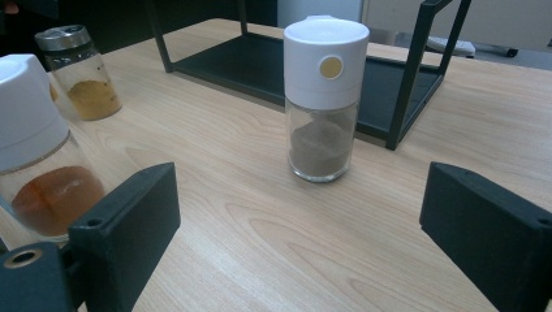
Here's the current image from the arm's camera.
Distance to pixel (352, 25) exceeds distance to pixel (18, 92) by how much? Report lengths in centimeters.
Around 4.8 centimeters.
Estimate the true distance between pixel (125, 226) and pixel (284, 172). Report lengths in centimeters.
Around 22.3 centimeters.
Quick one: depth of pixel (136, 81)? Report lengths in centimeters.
Around 49.1 centimeters.
